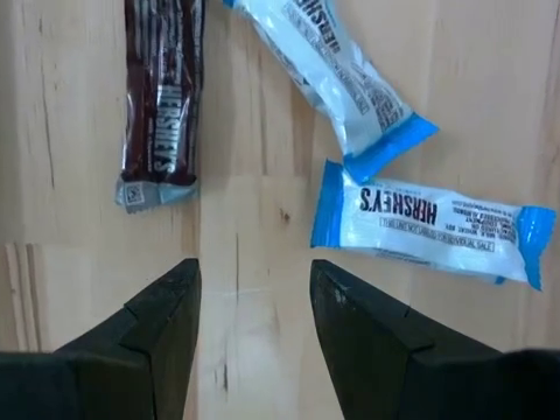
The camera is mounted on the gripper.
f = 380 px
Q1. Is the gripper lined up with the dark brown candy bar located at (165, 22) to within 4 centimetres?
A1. No.

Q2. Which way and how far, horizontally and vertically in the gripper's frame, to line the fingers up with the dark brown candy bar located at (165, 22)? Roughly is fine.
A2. Left 3 centimetres; up 7 centimetres.

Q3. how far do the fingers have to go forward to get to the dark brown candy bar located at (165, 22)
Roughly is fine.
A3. 5 centimetres.

